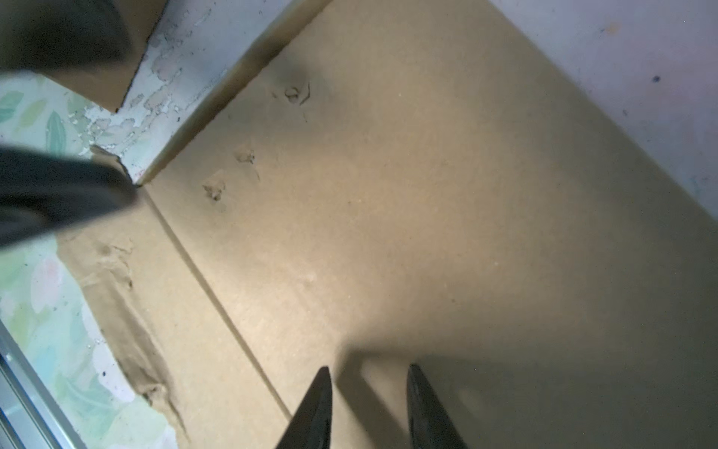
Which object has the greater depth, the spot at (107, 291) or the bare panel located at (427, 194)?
The spot at (107, 291)
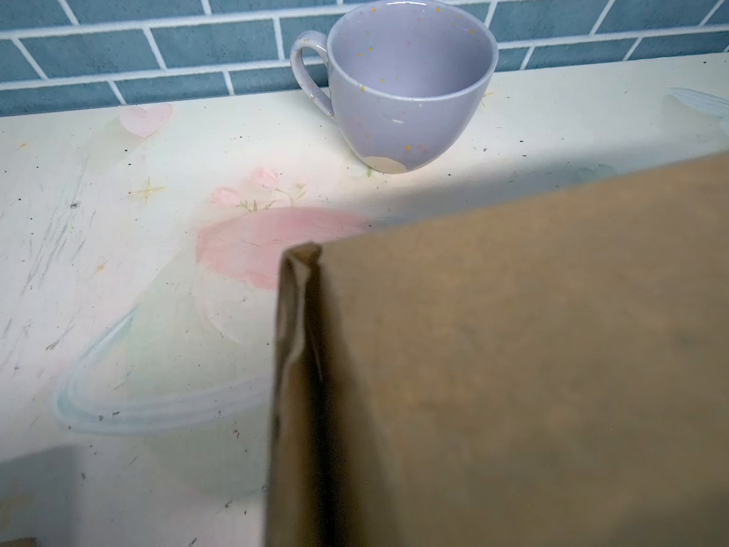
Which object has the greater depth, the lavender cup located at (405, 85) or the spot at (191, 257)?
The lavender cup located at (405, 85)
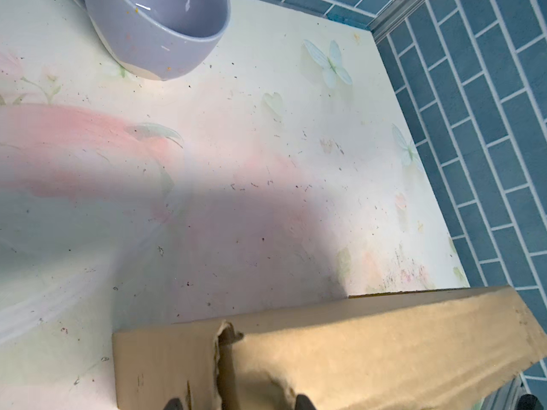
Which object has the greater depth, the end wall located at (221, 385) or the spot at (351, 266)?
The spot at (351, 266)
